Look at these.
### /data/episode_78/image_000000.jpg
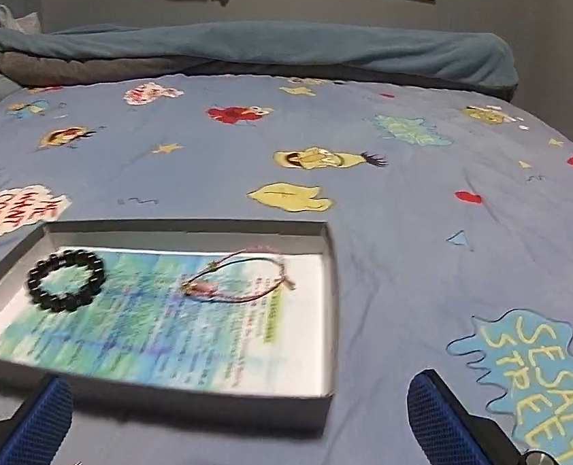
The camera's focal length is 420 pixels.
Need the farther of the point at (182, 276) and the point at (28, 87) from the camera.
The point at (28, 87).
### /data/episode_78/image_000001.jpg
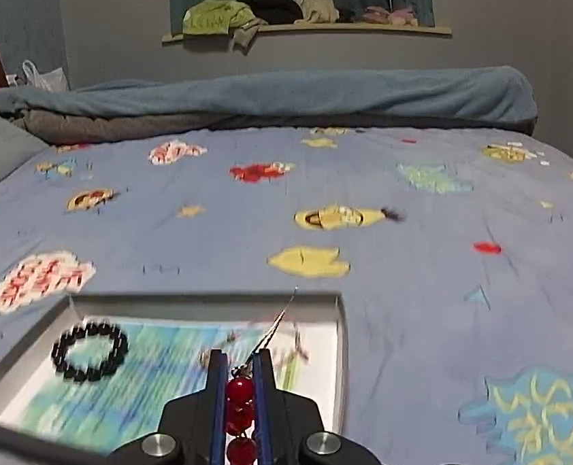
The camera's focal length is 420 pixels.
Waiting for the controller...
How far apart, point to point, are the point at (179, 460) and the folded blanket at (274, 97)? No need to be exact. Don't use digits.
One hundred twenty-one centimetres.
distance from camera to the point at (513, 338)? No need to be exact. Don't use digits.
Thirty-four centimetres.
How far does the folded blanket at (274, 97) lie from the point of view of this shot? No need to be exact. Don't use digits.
One hundred twenty centimetres.
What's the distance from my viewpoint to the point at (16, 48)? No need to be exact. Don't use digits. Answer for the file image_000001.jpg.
One hundred seventy-one centimetres.
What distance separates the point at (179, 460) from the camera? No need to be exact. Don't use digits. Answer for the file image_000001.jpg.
Seven centimetres.
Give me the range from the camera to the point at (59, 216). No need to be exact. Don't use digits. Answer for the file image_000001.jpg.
Seventy-one centimetres.
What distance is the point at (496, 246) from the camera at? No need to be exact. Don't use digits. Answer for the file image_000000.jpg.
Forty-one centimetres.
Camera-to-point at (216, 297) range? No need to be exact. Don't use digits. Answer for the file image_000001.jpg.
Thirty-nine centimetres.
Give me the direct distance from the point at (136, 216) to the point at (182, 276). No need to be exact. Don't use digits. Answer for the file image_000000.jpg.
Thirteen centimetres.
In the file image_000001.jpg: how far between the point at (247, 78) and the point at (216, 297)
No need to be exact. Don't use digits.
Ninety-nine centimetres.
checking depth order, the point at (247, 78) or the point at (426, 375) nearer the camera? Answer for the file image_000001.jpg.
The point at (426, 375).
